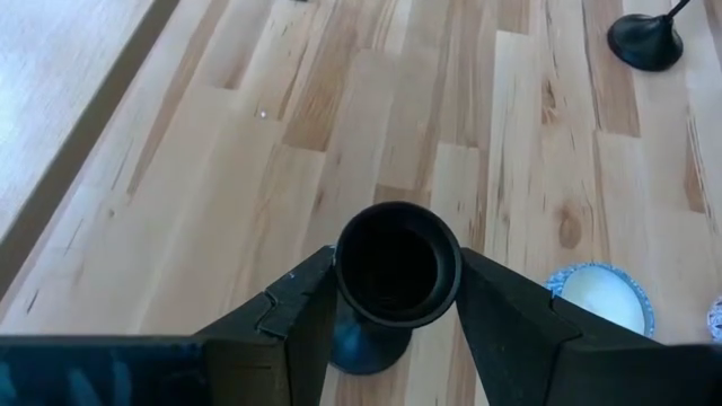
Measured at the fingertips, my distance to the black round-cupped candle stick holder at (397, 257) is 0.4 cm.
